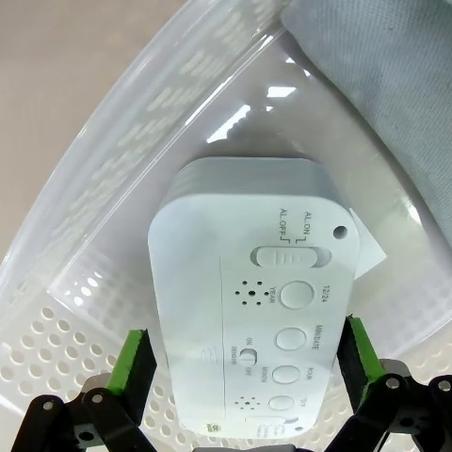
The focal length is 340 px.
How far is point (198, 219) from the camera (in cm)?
10.0
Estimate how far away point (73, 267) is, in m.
0.17
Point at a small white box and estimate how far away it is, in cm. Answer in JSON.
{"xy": [255, 312], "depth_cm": 11.3}
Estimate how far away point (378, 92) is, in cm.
11.6
